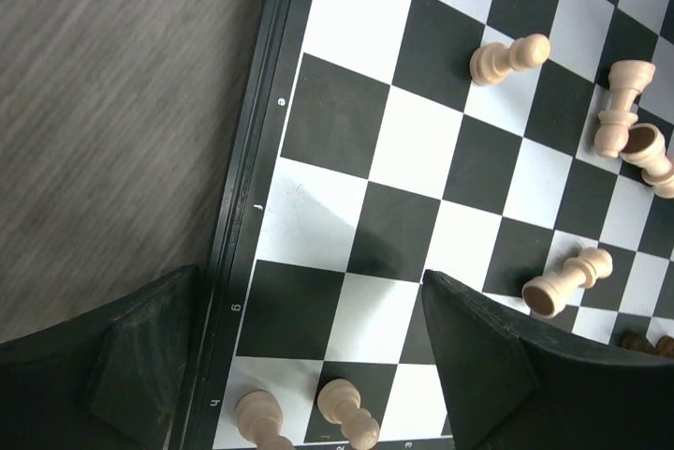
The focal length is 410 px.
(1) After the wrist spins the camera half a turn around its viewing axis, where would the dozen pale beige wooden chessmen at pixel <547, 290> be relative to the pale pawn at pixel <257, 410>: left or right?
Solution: left
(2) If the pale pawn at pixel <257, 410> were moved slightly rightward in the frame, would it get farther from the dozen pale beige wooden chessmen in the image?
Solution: no
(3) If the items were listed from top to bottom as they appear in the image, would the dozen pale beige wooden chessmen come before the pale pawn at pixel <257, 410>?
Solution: yes
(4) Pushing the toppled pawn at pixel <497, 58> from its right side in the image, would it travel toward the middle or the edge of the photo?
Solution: the middle
